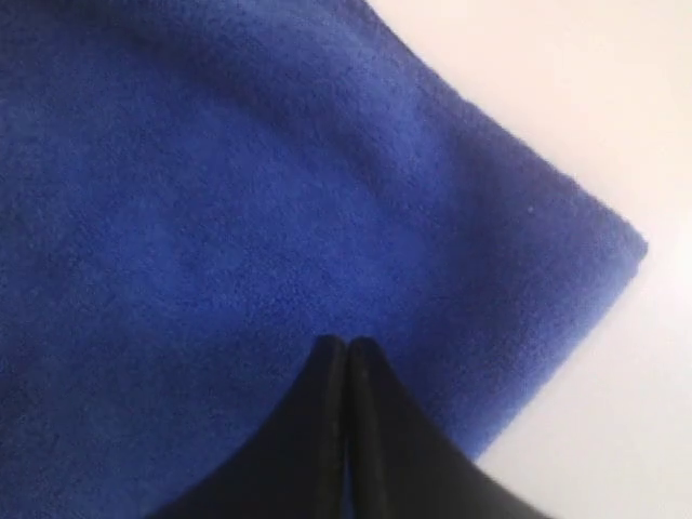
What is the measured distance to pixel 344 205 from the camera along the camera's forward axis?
13.1 cm

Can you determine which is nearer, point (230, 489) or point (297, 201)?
point (230, 489)

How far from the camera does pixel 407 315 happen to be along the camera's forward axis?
129mm

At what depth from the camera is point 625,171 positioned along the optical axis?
0.467 ft

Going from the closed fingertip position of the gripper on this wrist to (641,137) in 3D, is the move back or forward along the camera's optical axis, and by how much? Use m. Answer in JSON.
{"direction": "forward", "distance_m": 0.023}

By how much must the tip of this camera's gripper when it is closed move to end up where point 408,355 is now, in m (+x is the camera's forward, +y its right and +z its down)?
(0.008, 0.016, -0.004)

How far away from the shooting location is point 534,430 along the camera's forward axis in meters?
0.14

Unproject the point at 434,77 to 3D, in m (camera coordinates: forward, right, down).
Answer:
(0.137, 0.023, -0.041)

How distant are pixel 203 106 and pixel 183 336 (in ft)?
0.18

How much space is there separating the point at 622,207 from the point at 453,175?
4.8cm

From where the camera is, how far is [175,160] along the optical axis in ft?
0.43

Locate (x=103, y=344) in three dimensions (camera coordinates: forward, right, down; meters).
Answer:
(0.127, -0.057, 0.025)

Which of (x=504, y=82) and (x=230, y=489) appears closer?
(x=230, y=489)

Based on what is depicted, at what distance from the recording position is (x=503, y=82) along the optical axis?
0.469ft

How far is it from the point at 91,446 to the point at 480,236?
0.345ft

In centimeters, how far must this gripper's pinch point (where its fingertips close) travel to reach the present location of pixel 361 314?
1.7

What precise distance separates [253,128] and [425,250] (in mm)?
52

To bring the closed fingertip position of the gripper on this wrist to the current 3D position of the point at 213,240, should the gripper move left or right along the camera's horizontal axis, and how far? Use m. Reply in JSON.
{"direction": "left", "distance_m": 0.031}

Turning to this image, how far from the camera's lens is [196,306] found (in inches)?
5.05

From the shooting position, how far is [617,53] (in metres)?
0.14

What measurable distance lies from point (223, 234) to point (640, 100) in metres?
0.12

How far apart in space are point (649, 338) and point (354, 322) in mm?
78

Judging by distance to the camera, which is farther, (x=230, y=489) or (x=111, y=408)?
(x=111, y=408)

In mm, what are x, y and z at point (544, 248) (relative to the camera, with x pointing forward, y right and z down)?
(131, 49, 3)

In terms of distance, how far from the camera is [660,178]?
0.468ft
